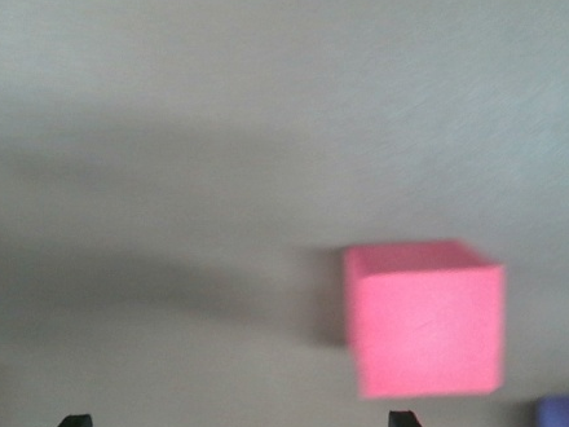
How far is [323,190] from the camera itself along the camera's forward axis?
27.1 cm

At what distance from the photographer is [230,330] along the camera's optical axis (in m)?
0.285

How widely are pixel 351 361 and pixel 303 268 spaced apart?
0.063 meters

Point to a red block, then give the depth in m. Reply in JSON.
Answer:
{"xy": [424, 316], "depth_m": 0.223}

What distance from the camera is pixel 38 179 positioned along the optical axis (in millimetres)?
273

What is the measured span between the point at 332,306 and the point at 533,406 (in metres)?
0.134

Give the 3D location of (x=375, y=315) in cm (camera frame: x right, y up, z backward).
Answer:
(4.1, -4.6, -22.3)

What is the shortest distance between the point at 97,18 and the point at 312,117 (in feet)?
0.398

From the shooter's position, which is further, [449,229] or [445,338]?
[449,229]

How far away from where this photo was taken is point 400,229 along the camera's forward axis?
273 mm

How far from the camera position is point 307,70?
0.260 m

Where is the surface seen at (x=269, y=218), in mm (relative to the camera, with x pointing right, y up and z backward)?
(-8, -3, -274)

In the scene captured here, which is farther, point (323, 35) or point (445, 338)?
point (323, 35)

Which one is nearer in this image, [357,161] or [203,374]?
[357,161]

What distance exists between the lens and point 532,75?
0.258 metres

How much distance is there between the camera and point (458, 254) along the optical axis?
0.247 metres

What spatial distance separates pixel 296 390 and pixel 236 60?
188 mm

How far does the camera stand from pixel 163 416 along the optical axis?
0.296 m
